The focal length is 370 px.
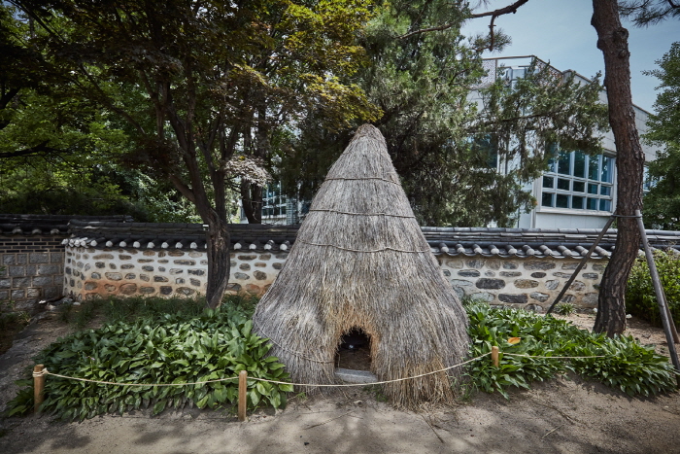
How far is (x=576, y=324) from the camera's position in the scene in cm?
580

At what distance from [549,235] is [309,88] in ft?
15.7

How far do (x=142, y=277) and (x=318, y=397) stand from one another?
16.6 ft

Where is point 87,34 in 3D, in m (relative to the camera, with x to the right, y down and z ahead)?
(-3.54, -2.70, 5.20)

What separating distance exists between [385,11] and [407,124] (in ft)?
7.63

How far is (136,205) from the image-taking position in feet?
36.7

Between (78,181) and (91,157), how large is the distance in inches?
47.5

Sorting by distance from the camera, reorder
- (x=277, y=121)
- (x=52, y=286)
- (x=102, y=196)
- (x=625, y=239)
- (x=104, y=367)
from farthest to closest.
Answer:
(x=102, y=196)
(x=52, y=286)
(x=277, y=121)
(x=625, y=239)
(x=104, y=367)

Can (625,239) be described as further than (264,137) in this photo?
No

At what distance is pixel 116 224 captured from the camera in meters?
7.20

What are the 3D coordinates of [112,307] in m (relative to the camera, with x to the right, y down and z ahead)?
(-3.87, 1.37, 6.29)

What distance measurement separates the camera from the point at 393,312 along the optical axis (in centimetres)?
368

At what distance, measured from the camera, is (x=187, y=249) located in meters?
6.99

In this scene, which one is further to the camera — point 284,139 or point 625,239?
point 284,139

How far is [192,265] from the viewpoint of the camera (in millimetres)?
7039

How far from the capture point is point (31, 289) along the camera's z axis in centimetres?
767

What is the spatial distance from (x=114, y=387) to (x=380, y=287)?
2.76 meters

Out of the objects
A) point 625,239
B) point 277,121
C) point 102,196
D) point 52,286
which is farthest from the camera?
point 102,196

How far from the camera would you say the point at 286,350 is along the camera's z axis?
373 cm

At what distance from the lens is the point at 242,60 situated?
535cm

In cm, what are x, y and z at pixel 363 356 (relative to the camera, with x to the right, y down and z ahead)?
(30, 161, 462)

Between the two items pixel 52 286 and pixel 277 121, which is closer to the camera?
pixel 277 121

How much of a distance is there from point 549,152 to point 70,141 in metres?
10.8
